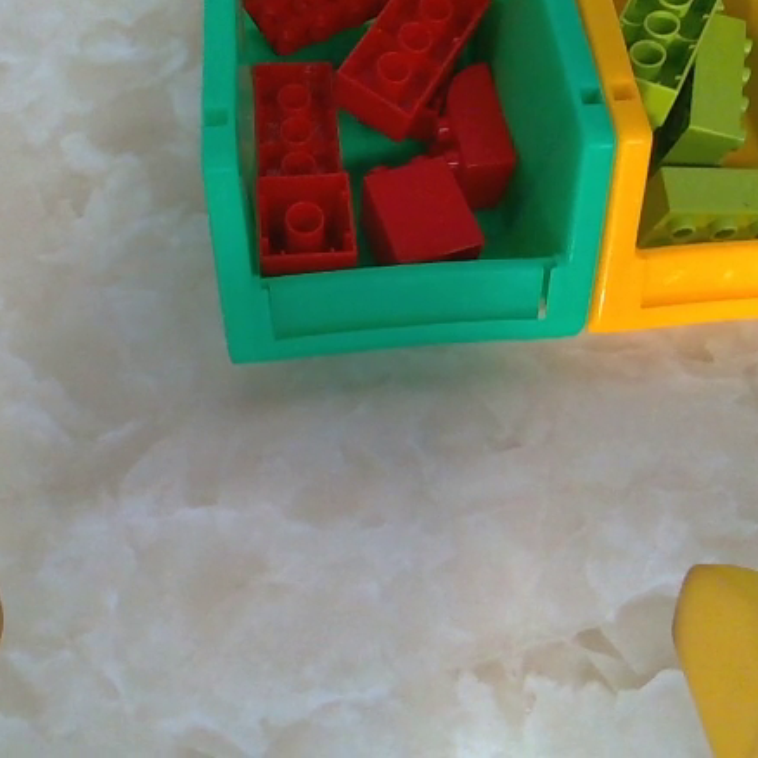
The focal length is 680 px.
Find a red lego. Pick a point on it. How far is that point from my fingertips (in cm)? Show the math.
Where the fingertips would meet: at (337, 596), depth ≈ 9.4 cm
Red lego: at (402, 61), depth ≈ 24.9 cm
Ahead = object depth - fingertip depth = 24.9 - 9.4 = 15.5 cm
Right of the fingertips ≈ 2.5 cm
Down from the fingertips ≈ -14.0 cm
Distance = √(ahead² + right² + down²) = √(15.5² + 2.5² + (-14.0)²) = 21.0 cm
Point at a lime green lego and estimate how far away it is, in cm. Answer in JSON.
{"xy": [694, 203], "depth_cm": 24.5}
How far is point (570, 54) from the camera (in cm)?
21.0
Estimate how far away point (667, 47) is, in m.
0.259
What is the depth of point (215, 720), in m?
0.211
